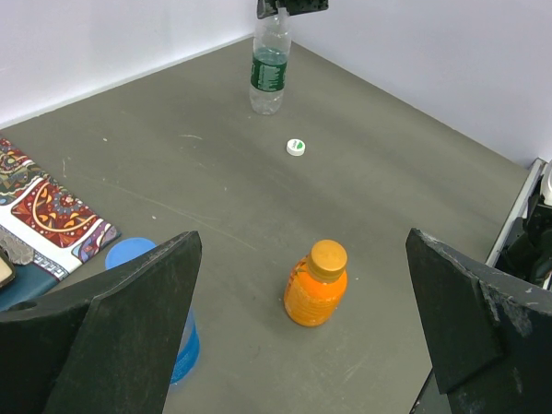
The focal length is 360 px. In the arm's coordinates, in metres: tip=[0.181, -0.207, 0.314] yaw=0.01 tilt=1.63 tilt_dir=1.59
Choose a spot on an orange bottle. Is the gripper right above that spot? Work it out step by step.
Orange bottle: pixel (314, 289)
Going straight down, the gripper lands at: (258, 412)
Error right in the picture ≈ 0.046 m
Error up in the picture ≈ 0.098 m
Picture right, in the arm's axes = (cos(yaw), sin(yaw)) = (cos(0.01), sin(0.01)) = (1.000, 0.010)
Picture up, in the arm's axes = (-sin(yaw), cos(yaw)) = (-0.010, 1.000)
Move = error right × picture right + error up × picture up = 0.046 × (1.000, 0.010) + 0.098 × (-0.010, 1.000) = (0.045, 0.098) m
Goal = tip + move = (0.181, -0.207) + (0.045, 0.098) = (0.226, -0.109) m
Distance to move = √(0.045² + 0.098²) = 0.108 m
Lined up (within 0.02 m)? 0.108 ≥ 0.02, so no
